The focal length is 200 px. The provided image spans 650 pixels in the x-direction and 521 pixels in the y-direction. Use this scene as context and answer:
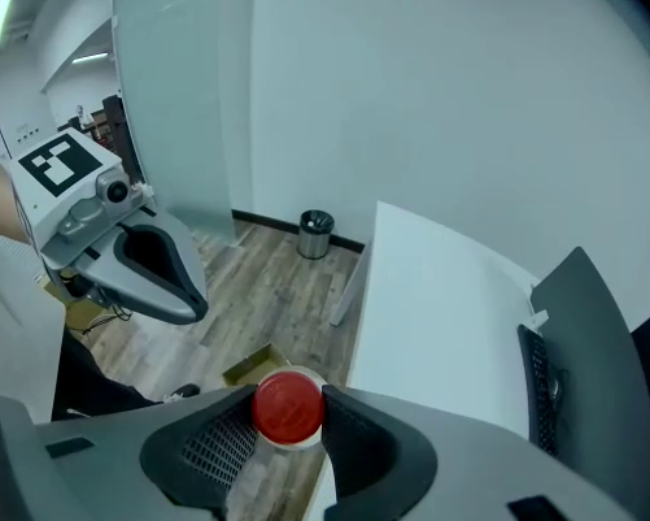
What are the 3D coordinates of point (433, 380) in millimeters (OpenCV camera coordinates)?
(199, 201, 290)

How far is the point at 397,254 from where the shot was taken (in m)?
0.509

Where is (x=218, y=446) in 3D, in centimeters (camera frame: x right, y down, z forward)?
(-3.8, 6.9, 4.7)

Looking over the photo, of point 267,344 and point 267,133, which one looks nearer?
point 267,344

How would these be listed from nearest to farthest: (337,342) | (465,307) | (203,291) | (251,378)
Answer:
1. (203,291)
2. (465,307)
3. (251,378)
4. (337,342)

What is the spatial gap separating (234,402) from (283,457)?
997 mm

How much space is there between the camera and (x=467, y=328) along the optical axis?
0.387 m

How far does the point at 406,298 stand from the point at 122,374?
1412 mm

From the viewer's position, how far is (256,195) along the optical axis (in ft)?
5.039

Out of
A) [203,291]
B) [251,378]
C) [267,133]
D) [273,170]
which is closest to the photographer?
[203,291]

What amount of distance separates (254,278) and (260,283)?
6.1 cm

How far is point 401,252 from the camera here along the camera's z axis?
51.7cm

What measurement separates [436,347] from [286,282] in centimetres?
109.2

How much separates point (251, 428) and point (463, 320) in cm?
48.8

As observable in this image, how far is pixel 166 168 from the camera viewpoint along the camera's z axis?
1.166 m

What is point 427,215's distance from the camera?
4.326ft

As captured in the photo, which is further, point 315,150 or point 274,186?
point 274,186

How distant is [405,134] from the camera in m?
1.037

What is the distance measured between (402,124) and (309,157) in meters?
0.603

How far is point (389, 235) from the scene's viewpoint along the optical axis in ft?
1.845

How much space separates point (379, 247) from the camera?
0.512 m

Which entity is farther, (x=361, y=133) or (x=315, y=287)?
(x=315, y=287)

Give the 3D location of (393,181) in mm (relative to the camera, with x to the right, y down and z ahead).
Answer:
(446, -513, 1237)
